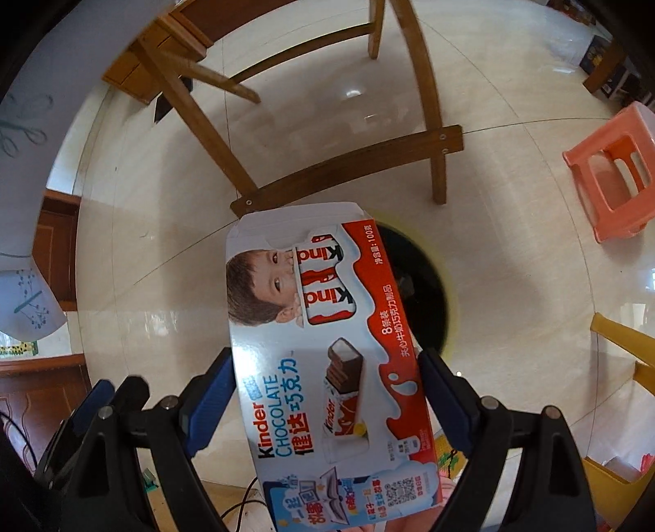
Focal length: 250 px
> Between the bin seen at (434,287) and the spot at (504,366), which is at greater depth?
Farther: the spot at (504,366)
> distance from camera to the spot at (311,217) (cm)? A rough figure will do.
Roughly 14 cm.
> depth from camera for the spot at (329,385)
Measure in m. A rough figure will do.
Roughly 0.10 m.
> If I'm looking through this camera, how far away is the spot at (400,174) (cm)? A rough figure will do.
Looks like 49 cm.
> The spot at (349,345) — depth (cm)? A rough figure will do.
Somewhere near 11 cm.
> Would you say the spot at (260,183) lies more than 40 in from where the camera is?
No
